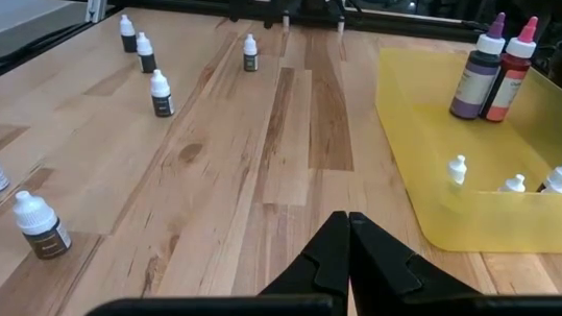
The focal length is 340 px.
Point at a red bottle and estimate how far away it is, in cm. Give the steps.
Location: (515, 59)
Endpoints: (502, 63), (525, 75)
Apparent span = sqrt((525 - 502)^2 + (75 - 63)^2) = 26 px
Real span: about 3.0 cm
Distance = focal length * real span / apparent span = 340 * 3.0 / 26 = 39.2 cm
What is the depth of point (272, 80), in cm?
46.3
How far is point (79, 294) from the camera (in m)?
0.201
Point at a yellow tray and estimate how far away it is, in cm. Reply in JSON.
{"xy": [473, 218], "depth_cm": 22.8}
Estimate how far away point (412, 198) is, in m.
0.287
